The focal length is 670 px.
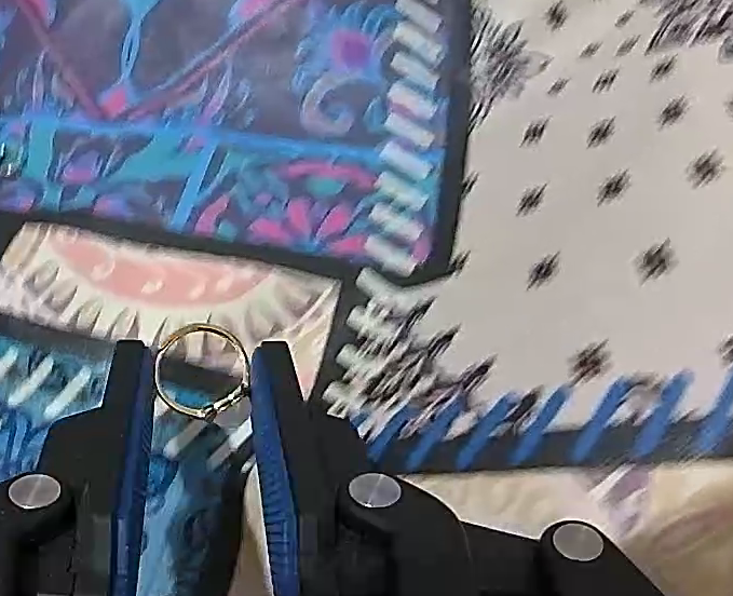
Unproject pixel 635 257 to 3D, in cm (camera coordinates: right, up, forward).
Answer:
(5.1, 0.6, 11.9)

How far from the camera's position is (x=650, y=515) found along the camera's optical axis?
91mm

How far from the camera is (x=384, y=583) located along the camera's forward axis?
0.239ft

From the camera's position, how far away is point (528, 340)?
0.121 meters

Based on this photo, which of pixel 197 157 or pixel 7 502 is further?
pixel 197 157

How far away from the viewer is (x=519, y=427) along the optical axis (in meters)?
0.109

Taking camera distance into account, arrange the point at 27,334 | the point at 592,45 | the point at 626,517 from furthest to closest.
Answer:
the point at 592,45 → the point at 27,334 → the point at 626,517

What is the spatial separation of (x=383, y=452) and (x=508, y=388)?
0.99 inches

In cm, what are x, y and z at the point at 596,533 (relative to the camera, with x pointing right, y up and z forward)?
(3.1, -3.1, 8.0)

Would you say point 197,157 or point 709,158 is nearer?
point 709,158

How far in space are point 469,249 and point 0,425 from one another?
4.49 inches

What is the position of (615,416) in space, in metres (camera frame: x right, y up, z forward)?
(0.041, -0.019, 0.101)

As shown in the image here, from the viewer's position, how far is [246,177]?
17.4 centimetres

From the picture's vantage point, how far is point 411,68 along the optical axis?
18.7cm

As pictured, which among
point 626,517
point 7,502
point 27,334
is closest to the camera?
point 7,502

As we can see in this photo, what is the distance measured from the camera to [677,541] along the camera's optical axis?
0.089 metres

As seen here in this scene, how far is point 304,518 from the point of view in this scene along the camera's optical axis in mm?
81

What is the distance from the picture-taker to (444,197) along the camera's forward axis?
16.7 centimetres

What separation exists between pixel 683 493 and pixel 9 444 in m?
0.134

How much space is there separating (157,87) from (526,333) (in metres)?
0.135

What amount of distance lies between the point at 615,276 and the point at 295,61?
0.117m

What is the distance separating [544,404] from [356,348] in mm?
50

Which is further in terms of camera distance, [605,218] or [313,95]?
[313,95]
